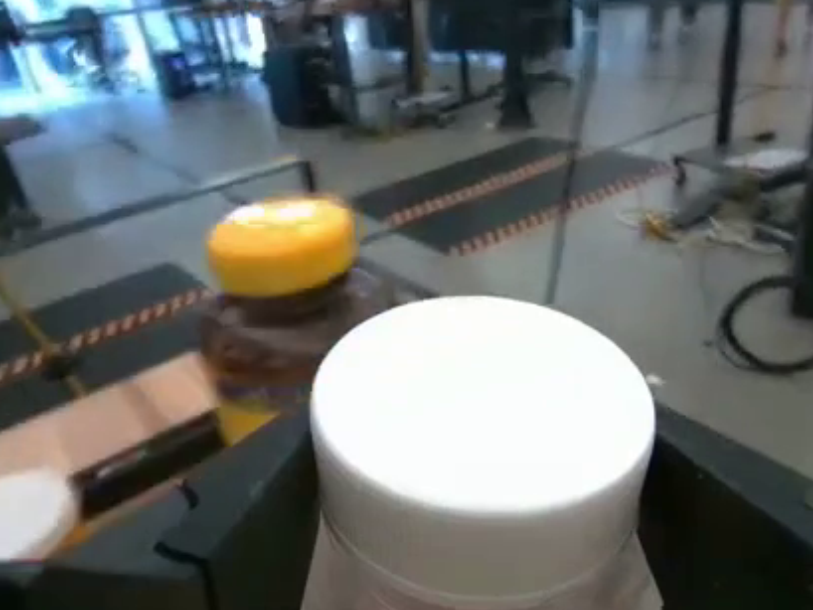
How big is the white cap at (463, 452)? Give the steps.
Physical size ≈ 4.4 cm
Opposite edges: (317, 452), (650, 452)
Apparent size = 650 - 317 = 333 px
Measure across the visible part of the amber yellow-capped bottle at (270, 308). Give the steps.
Physical size ≈ 5.8 cm
Opposite edges: (202, 342), (355, 267)
Apparent size = √((355 - 202)² + (342 - 267)²) = 170 px
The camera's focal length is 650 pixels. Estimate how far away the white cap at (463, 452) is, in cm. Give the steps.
Depth = focal length · physical size / apparent size = 650 · 4.4 / 333 = 8.6 cm
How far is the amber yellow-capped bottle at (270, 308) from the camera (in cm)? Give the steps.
Depth = focal length · physical size / apparent size = 650 · 5.8 / 170 = 22.2 cm
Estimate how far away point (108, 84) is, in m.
4.676
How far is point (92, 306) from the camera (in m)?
2.491
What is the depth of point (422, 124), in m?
4.195
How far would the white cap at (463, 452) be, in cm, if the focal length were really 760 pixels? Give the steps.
Depth = focal length · physical size / apparent size = 760 · 4.4 / 333 = 10.0 cm
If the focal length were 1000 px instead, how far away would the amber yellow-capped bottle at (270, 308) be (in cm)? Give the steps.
Depth = focal length · physical size / apparent size = 1000 · 5.8 / 170 = 34.1 cm
